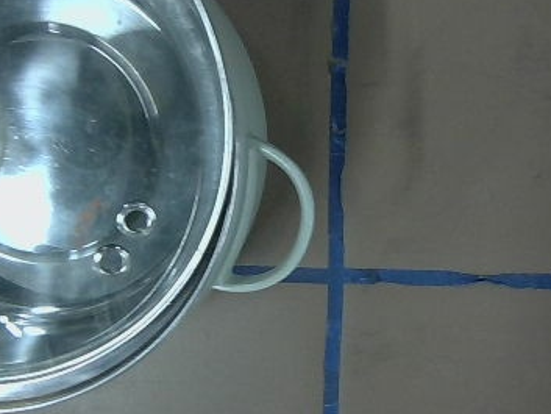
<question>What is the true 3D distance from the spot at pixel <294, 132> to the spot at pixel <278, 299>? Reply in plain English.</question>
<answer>Around 10.6 centimeters, point to point.</answer>
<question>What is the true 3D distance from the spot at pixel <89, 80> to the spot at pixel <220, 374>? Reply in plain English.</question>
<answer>Around 20.1 centimeters, point to point.</answer>
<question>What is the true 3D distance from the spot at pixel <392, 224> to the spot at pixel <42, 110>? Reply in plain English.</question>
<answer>Around 21.5 centimeters, point to point.</answer>
